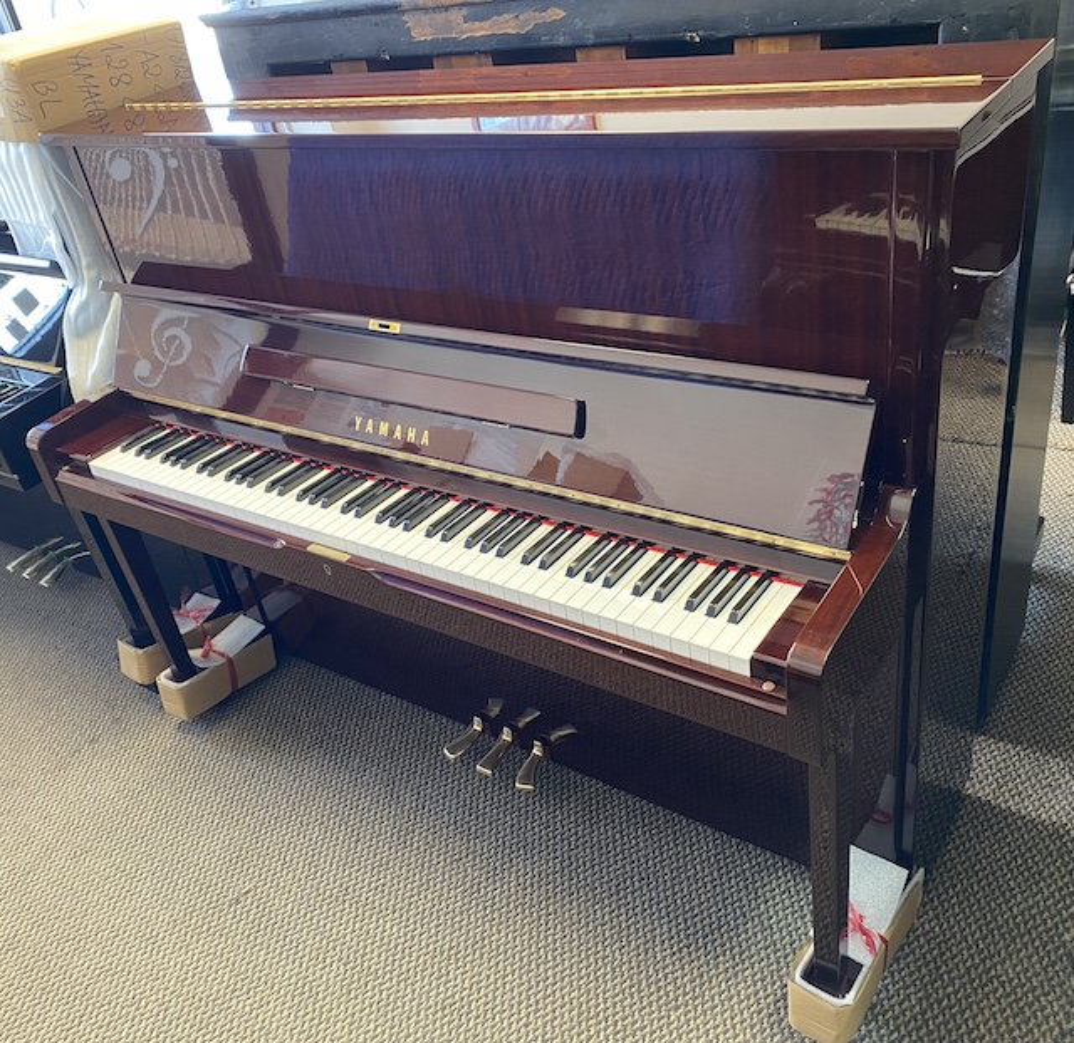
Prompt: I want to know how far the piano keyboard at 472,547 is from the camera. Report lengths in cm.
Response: around 247.4 cm

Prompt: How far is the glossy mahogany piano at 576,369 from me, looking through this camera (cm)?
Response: around 243.7 cm

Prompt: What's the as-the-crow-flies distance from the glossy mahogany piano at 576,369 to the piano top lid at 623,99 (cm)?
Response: around 43.3 cm

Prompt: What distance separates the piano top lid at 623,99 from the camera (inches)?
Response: around 95.3 in

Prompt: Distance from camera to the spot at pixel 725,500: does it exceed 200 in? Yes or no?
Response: no

